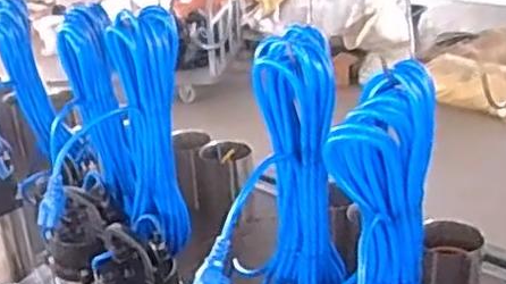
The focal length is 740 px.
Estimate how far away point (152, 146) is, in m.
0.934
